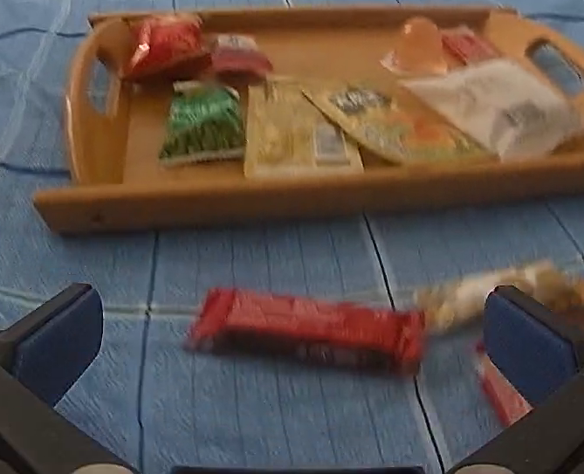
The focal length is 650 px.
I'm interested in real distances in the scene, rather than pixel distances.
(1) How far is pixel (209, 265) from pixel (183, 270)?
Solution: Around 0.5 inches.
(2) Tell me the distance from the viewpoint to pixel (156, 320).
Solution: Around 11.3 inches.
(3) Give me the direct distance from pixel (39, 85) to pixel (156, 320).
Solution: Around 9.7 inches.
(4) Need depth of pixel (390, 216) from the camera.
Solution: Around 13.8 inches.
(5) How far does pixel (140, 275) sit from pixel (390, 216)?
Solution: Around 5.3 inches.
